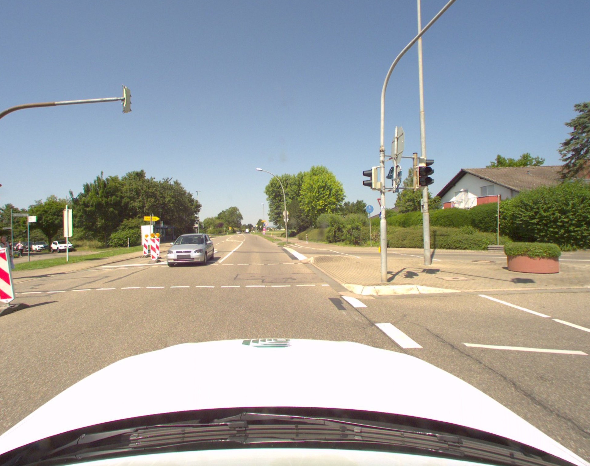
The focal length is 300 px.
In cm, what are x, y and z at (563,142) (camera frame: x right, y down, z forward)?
(1586, -537, 1952)

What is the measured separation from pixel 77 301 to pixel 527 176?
35991mm

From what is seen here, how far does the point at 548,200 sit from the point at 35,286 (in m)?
22.1

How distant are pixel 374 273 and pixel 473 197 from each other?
27.8 metres

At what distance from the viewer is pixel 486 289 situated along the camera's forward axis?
296 inches

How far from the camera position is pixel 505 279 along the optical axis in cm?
884

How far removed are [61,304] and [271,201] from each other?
64.7 metres

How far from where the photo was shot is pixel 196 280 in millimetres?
8552

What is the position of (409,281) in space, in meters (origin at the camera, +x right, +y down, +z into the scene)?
(3.04, 1.30, 8.48)

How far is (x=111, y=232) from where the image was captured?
3628 cm

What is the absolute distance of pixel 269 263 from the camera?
1320cm

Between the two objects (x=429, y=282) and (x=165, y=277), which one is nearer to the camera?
(x=429, y=282)

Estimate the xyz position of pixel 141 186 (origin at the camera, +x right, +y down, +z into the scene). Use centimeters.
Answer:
(-2181, -644, 3941)

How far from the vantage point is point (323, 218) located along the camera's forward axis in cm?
4151

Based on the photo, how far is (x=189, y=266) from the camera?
40.3 feet

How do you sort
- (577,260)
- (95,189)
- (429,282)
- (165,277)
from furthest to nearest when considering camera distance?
1. (95,189)
2. (577,260)
3. (165,277)
4. (429,282)

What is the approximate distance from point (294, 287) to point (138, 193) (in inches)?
1544

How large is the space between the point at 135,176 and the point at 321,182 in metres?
31.3

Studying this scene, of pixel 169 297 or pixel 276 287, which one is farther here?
pixel 276 287

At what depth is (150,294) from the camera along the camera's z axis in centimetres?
669

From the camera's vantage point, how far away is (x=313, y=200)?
182ft

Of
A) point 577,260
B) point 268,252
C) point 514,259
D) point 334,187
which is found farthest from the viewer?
point 334,187

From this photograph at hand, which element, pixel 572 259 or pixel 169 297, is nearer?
pixel 169 297
